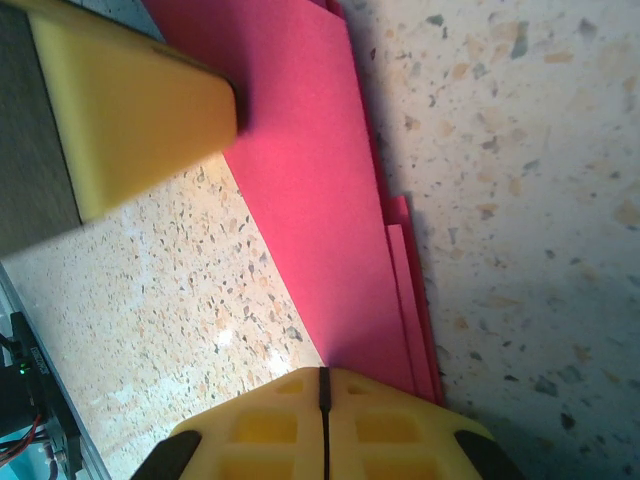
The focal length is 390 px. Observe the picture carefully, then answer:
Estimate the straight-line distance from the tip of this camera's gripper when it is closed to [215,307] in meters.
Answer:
0.05

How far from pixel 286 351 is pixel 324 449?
48 mm

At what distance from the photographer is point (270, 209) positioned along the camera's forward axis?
0.10 meters

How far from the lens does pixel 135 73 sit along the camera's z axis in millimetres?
72

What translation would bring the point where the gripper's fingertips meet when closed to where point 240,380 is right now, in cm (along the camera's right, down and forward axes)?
(-2.8, 1.0, 3.4)

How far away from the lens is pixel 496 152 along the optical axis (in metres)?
0.06

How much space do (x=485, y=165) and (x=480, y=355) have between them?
33 mm

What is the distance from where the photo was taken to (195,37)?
0.10 meters

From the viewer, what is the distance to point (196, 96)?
0.273 feet

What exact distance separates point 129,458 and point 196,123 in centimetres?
23.7

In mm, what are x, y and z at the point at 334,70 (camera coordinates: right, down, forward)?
(2, -33, 74)

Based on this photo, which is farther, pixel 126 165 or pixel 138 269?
pixel 138 269

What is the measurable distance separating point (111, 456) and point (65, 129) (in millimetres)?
280

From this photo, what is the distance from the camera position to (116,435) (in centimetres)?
24.8

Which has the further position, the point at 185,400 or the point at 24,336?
the point at 24,336

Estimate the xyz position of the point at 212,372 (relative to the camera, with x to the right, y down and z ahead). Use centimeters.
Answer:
(-3.9, 4.6, 14.0)

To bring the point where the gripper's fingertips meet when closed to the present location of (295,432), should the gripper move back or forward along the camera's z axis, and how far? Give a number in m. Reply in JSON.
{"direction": "back", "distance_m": 0.023}

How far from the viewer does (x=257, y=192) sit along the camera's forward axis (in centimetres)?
10.0

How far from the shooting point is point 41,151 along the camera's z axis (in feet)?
0.23

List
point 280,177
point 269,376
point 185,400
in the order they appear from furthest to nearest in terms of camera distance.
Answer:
point 185,400 > point 269,376 > point 280,177

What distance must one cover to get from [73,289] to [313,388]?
24.3cm

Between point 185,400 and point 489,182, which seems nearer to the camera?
point 489,182

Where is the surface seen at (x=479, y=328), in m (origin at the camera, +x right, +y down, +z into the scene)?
(0.027, 0.015, 0.067)

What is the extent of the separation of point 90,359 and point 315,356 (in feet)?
0.75

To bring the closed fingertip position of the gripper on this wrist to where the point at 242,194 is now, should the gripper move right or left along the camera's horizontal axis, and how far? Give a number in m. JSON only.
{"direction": "left", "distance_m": 0.023}

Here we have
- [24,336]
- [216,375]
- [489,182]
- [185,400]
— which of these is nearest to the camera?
[489,182]

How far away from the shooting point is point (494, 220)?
62mm
